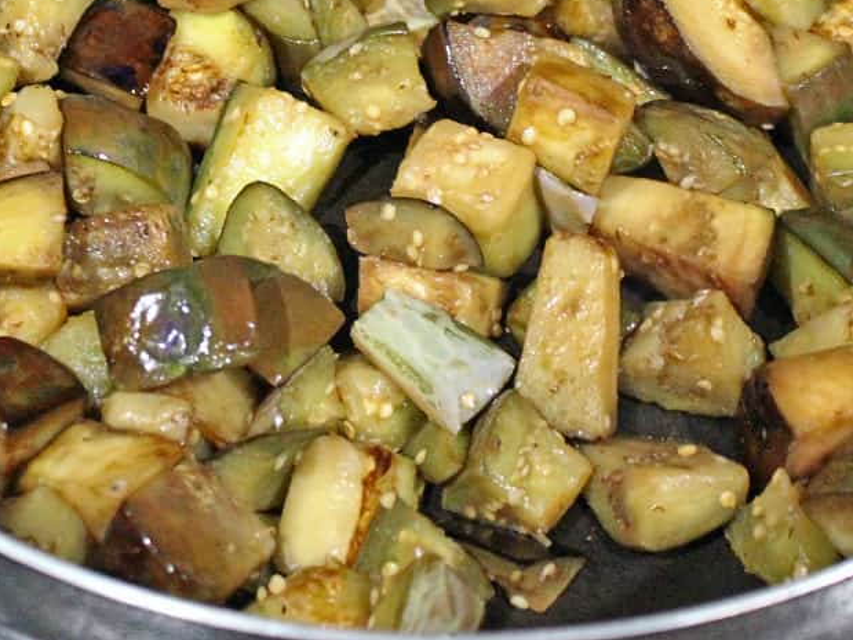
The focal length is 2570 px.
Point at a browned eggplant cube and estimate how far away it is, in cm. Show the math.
Location: (186, 537)
Edges: (105, 531), (273, 542)
Apparent size = √((273 - 105)² + (542 - 531)²) = 168 px
Physical size ≈ 2.6 cm
Depth = focal length · physical size / apparent size = 2570 · 2.6 / 168 = 39.8 cm
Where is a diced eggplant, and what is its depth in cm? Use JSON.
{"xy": [845, 406], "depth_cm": 42.6}
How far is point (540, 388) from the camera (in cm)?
44.7
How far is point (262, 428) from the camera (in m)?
0.445
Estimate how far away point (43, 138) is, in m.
0.474
